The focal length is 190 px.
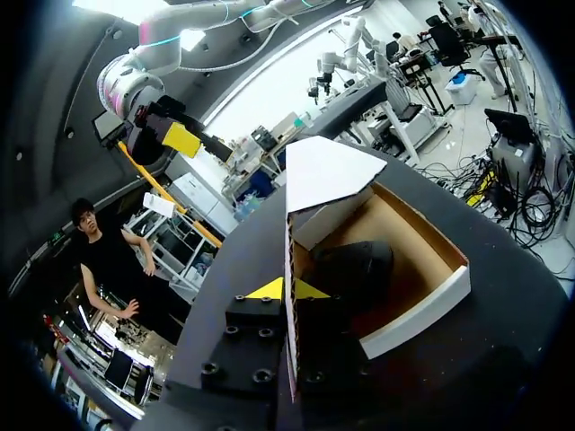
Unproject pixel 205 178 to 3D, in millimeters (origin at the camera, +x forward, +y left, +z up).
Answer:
(4558, 2176, 854)

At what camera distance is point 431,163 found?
47.14 inches

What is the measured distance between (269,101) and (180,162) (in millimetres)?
2830

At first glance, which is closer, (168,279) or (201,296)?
(201,296)

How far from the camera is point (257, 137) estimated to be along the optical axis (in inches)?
165.97

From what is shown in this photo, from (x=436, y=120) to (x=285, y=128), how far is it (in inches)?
141.57

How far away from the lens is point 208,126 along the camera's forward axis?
441.3cm

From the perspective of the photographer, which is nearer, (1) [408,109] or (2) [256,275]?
(2) [256,275]

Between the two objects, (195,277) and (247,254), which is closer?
(247,254)

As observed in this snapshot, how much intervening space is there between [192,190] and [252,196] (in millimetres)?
1442

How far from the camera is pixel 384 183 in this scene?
263mm

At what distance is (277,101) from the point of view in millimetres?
4143

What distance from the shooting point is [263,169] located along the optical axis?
4638mm

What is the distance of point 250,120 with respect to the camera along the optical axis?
14.332 ft

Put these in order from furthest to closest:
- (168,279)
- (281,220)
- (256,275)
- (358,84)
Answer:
(358,84) → (168,279) → (281,220) → (256,275)

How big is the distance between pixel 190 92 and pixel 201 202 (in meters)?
2.87

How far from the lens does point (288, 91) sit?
402.5 cm

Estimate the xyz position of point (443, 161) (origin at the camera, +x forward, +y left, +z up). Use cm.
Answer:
(109.2, -121.6, 39.3)

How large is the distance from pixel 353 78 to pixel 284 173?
8.780 feet

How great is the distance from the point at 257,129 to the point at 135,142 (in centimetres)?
451.7

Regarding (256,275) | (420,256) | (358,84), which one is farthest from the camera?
(358,84)

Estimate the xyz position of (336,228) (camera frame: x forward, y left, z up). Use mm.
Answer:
(262, -67, -25)

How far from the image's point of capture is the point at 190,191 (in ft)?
12.72
